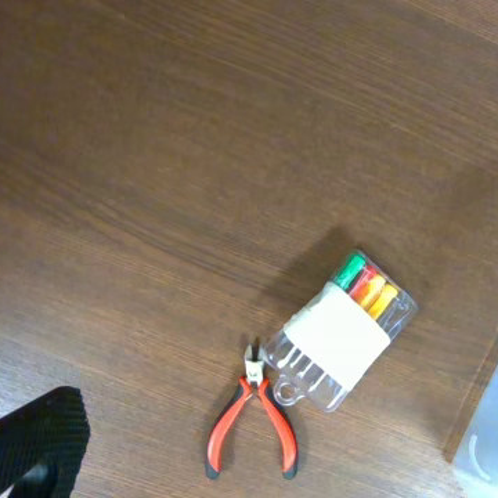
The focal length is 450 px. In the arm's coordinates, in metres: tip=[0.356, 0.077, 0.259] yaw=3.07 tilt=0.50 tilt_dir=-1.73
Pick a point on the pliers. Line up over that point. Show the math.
Pliers: pixel (253, 382)
Spot straight below the gripper: (284, 306)
Gap right in the picture ≈ -0.024 m
Gap up in the picture ≈ -0.059 m
Picture right, in the arm's axes = (cos(yaw), sin(yaw)) = (cos(3.07), sin(3.07)) = (-0.997, 0.072)
Picture up, in the arm's axes = (-sin(yaw), cos(yaw)) = (-0.072, -0.997)
Move = gap right × picture right + gap up × picture up = -0.024 × (-0.997, 0.072) + (-0.059) × (-0.072, -0.997) = (0.028, 0.057) m
New position = tip + move = (0.356, 0.077) + (0.028, 0.057) = (0.384, 0.134) m
Distance to move = √(0.028² + 0.057²) = 0.064 m
Lined up to begin with (within 0.02 m)? 0.064 ≥ 0.02, so no
